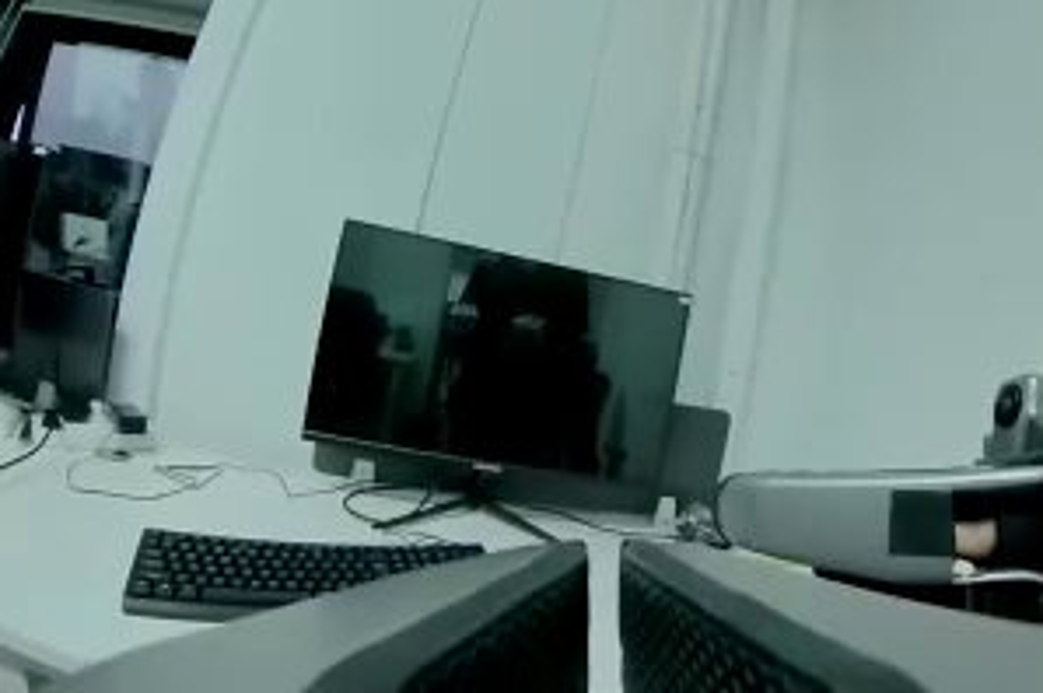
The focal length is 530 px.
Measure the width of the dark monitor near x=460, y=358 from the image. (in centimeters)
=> 36.6 centimeters
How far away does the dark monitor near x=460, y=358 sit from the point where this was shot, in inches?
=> 33.4 inches
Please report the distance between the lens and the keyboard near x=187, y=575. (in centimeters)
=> 43.1 centimeters
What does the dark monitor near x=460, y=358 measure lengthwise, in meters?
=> 0.604 meters
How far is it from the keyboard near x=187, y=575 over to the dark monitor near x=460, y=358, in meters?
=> 0.499 meters
